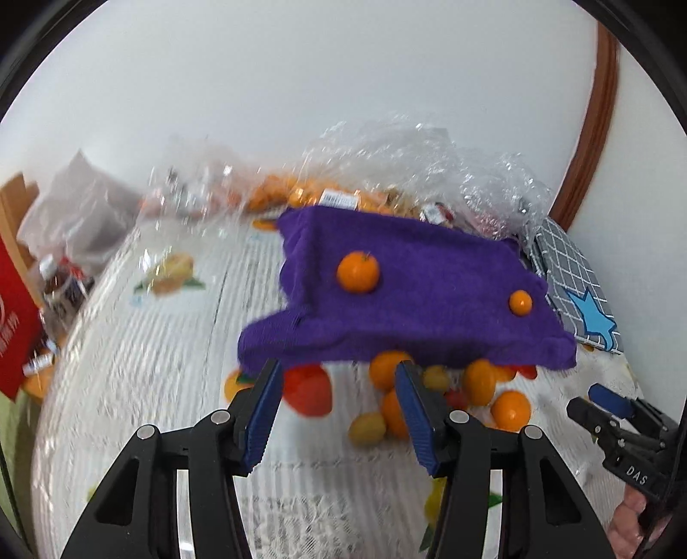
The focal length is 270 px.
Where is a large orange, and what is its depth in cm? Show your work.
Pixel: (382, 367)
Endpoints: (374, 385), (398, 351)
Span in pixels = √((398 - 374)² + (385 - 351)²) = 42 px
Real span ≈ 3.3 cm
Distance = focal length · real span / span in pixels = 270 · 3.3 / 42 = 21.2 cm
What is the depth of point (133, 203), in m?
0.414
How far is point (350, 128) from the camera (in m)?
0.375
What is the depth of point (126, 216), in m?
0.373
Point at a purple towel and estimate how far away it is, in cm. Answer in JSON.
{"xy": [437, 305], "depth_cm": 28.5}
